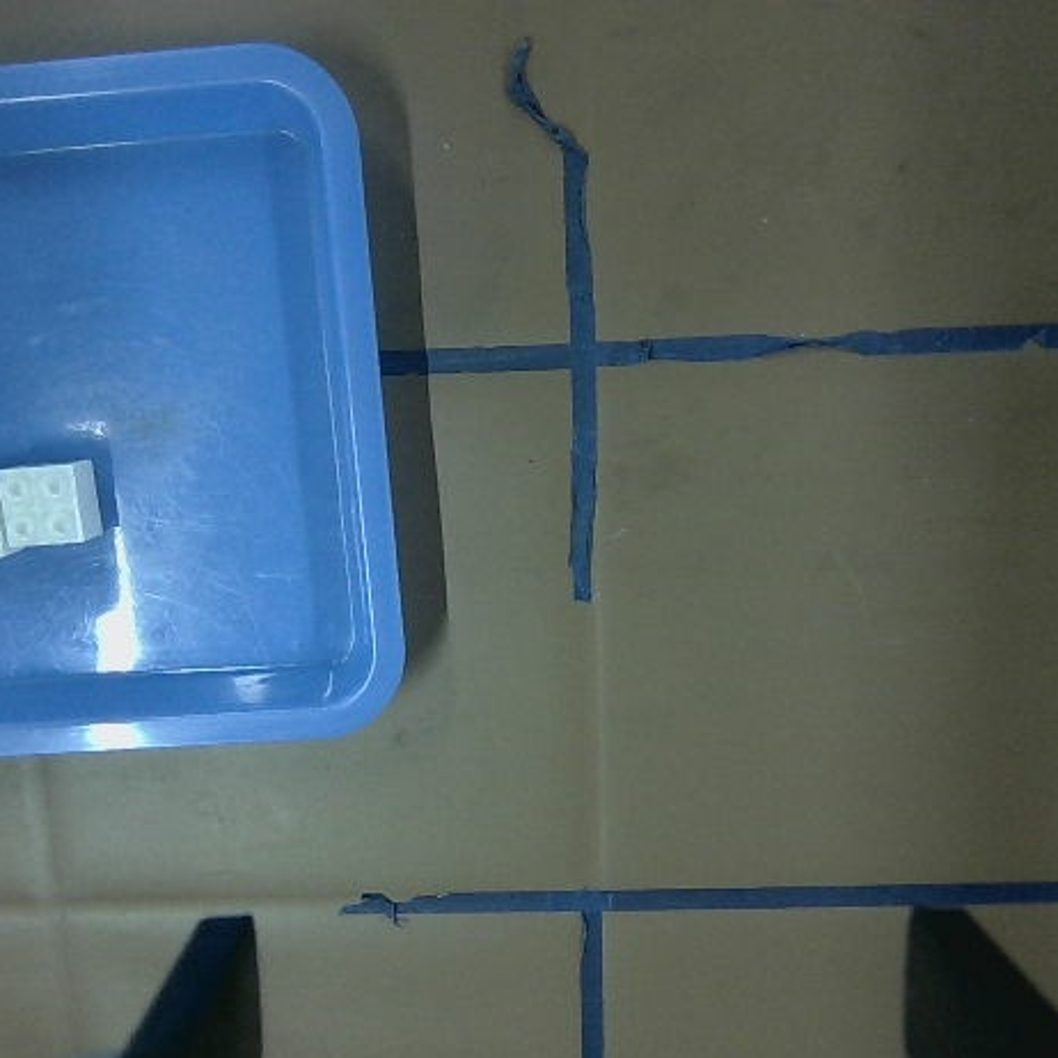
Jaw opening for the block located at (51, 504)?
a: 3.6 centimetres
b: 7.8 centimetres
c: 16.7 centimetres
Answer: a
